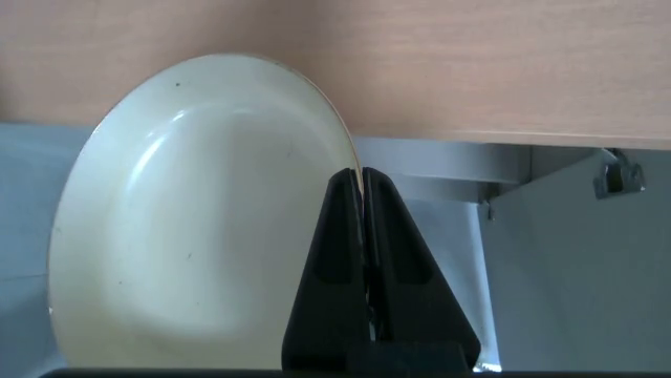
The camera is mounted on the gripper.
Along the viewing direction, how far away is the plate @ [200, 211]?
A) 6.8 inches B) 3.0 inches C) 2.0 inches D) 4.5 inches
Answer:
A
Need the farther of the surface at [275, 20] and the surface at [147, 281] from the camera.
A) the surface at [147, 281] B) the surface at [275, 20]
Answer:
B
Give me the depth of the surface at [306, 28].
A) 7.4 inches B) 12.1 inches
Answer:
A
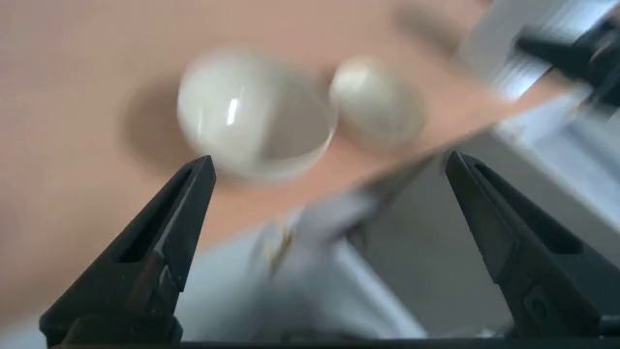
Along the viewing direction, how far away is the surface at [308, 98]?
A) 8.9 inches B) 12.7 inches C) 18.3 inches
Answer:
B
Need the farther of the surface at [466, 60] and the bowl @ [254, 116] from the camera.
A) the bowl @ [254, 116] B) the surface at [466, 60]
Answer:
B
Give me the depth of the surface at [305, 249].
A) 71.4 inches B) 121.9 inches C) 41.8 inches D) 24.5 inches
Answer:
C
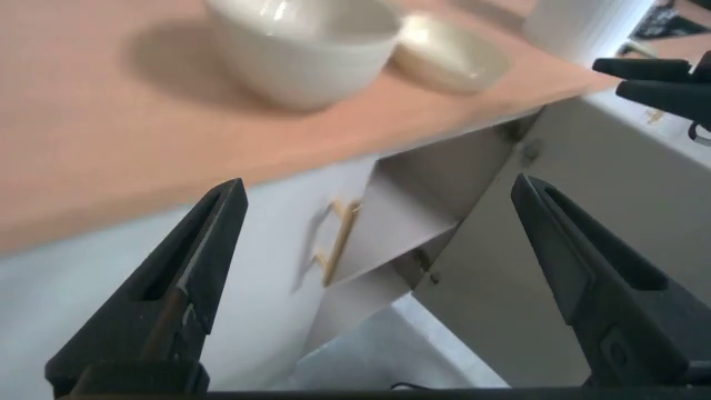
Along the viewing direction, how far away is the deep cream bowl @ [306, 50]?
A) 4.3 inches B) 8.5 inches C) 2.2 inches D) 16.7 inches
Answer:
B
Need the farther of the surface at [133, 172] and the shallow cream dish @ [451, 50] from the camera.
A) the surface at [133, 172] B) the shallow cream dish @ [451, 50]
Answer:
B
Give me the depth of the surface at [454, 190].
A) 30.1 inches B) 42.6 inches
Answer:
A
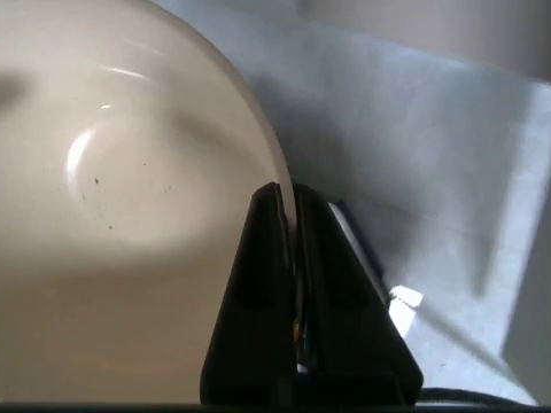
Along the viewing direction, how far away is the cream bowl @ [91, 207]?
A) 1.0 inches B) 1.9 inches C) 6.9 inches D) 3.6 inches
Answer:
C
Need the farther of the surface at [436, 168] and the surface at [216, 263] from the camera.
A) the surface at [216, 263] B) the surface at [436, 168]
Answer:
B
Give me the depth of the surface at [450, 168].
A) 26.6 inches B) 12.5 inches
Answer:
A
